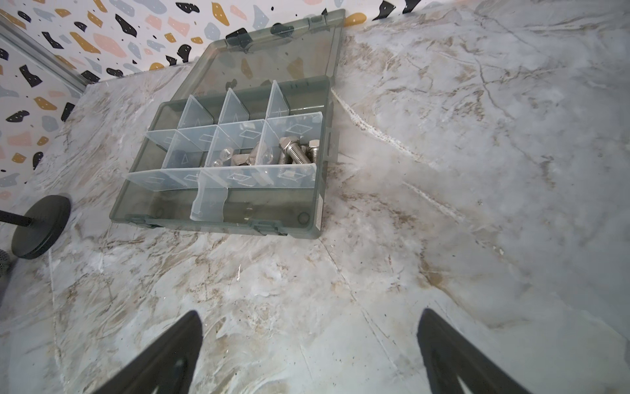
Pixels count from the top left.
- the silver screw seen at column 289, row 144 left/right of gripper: left
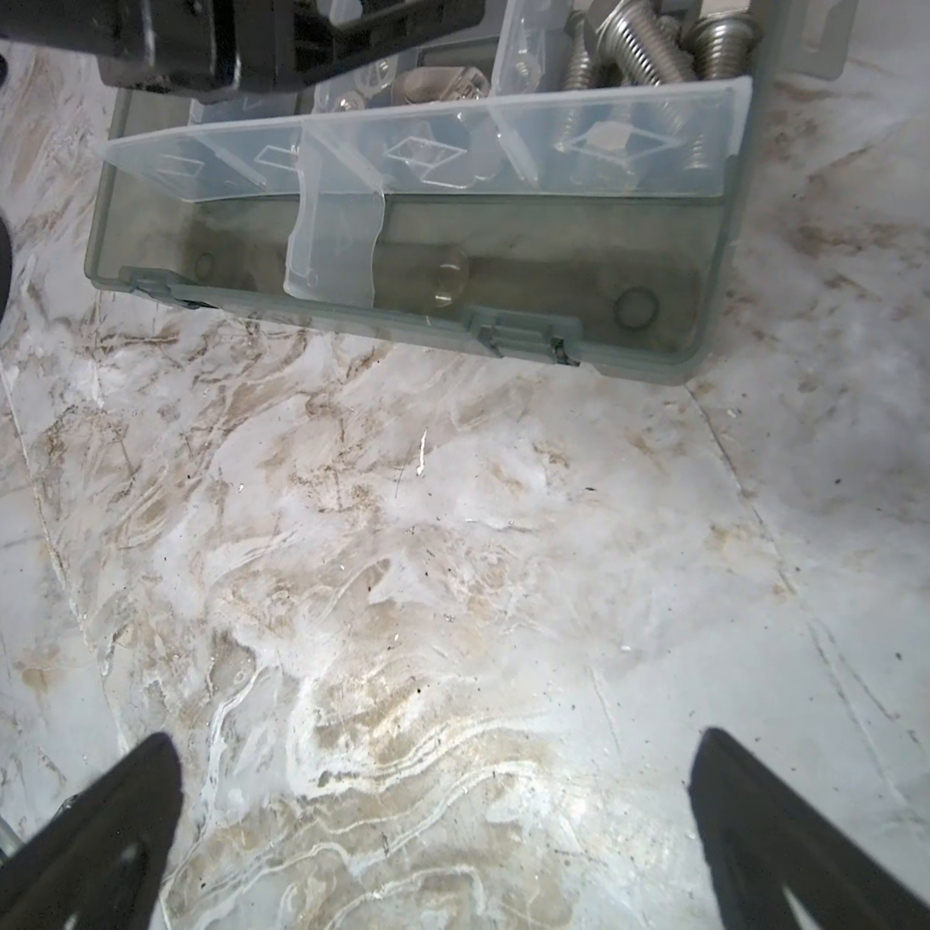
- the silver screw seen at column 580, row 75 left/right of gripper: right
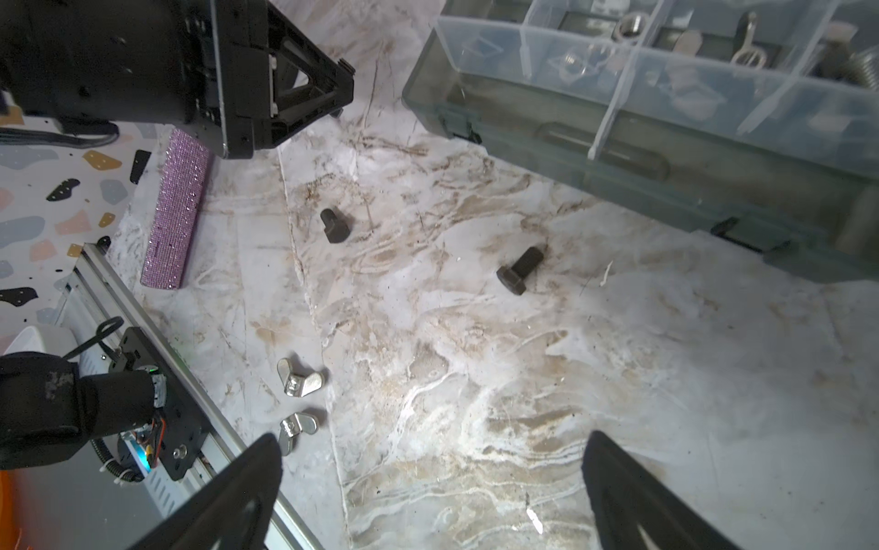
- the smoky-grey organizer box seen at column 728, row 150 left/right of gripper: right
